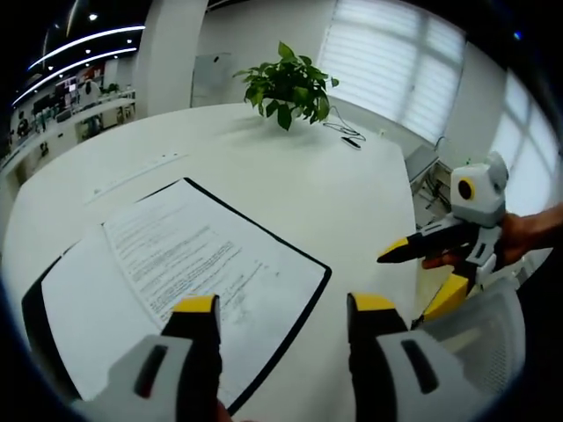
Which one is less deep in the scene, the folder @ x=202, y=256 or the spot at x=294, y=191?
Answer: The folder @ x=202, y=256.
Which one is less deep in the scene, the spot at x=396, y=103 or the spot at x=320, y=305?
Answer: The spot at x=320, y=305.
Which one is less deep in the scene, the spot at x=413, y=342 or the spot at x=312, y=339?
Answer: The spot at x=413, y=342.
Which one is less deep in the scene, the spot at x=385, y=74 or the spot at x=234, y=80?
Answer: The spot at x=385, y=74.
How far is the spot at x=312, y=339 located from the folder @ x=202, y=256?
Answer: 6.4 in.
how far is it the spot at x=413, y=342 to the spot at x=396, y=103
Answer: 93.0 in.
